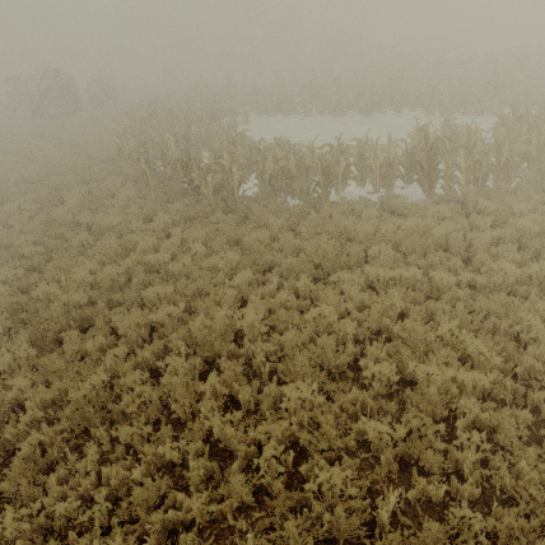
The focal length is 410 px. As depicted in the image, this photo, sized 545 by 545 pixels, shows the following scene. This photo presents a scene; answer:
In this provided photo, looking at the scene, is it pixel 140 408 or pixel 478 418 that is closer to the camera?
pixel 478 418

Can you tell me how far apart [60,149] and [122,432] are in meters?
22.2

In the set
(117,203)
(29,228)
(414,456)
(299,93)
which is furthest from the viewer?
(299,93)

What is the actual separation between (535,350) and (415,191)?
8.21 meters

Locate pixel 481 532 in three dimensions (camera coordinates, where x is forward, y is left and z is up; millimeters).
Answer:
(4300, -2317, -2864)

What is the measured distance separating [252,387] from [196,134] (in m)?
17.4

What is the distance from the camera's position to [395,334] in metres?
6.82

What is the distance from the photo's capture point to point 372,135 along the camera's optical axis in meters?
21.3

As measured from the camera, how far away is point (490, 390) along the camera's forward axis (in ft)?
18.3

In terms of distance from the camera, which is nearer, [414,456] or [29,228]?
[414,456]

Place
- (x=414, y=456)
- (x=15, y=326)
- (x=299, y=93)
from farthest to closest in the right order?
(x=299, y=93)
(x=15, y=326)
(x=414, y=456)

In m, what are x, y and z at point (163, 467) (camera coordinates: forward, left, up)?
(5.75, 1.45, -2.66)

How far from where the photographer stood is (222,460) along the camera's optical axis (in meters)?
5.68

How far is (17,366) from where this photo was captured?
767 centimetres

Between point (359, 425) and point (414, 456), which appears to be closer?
point (414, 456)

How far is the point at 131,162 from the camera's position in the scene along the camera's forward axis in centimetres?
1849

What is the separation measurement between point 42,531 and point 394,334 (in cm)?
558

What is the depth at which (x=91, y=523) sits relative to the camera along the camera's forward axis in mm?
5272

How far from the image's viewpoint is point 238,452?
5378 mm

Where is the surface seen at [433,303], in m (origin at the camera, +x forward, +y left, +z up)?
(7.54, -3.11, -0.60)
